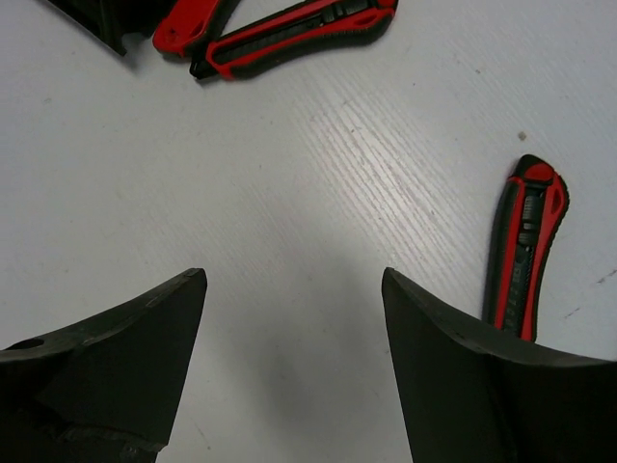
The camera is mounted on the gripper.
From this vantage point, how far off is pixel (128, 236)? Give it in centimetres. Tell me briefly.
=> The camera is separated from pixel (128, 236) by 30.3 centimetres.
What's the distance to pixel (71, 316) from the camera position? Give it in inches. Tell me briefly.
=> Relative to the camera, pixel (71, 316) sits at a depth of 12.2 inches.
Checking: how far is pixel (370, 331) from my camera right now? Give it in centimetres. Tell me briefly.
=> Measured from the camera, pixel (370, 331) is 27.6 centimetres away.
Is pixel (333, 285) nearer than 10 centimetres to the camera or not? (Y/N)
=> N.
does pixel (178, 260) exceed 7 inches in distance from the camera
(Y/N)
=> Y.
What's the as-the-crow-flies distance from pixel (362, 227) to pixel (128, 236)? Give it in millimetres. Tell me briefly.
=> As the crow flies, pixel (362, 227) to pixel (128, 236) is 187 millimetres.
